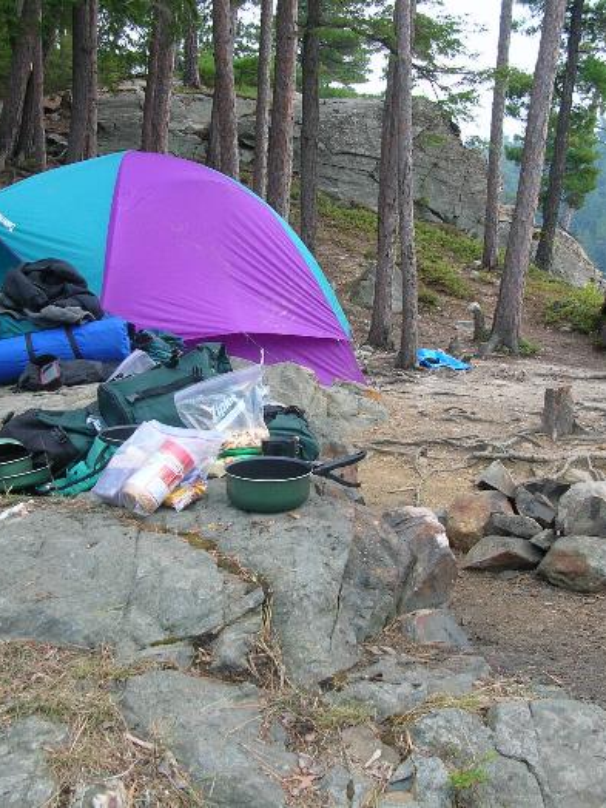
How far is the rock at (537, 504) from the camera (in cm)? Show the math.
Opposite edges: (514, 495), (555, 517)
Physical span ~ 27.8 cm
Apparent span = sqrt((555 - 514)**2 + (517 - 495)**2) = 47 px
Focal length ~ 850 px
Distance = focal length * physical span / apparent span = 850 * 27.8 / 47 = 502.8 cm
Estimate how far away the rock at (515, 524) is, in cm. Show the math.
Opposite edges: (488, 523), (543, 530)
Physical span ~ 32.2 cm
Apparent span = sqrt((543 - 488)**2 + (530 - 523)**2) = 55 px
Distance = focal length * physical span / apparent span = 850 * 32.2 / 55 = 497.6 cm
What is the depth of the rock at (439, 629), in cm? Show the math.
Opposite edges: (400, 629), (464, 629)
Physical span ~ 28.2 cm
Apparent span = 464 - 400 = 64 px
Distance = focal length * physical span / apparent span = 850 * 28.2 / 64 = 374.5 cm
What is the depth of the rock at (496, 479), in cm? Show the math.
Opposite edges: (478, 474), (517, 487)
Physical span ~ 26.7 cm
Apparent span = sqrt((517 - 478)**2 + (487 - 474)**2) = 41 px
Distance = focal length * physical span / apparent span = 850 * 26.7 / 41 = 553.5 cm
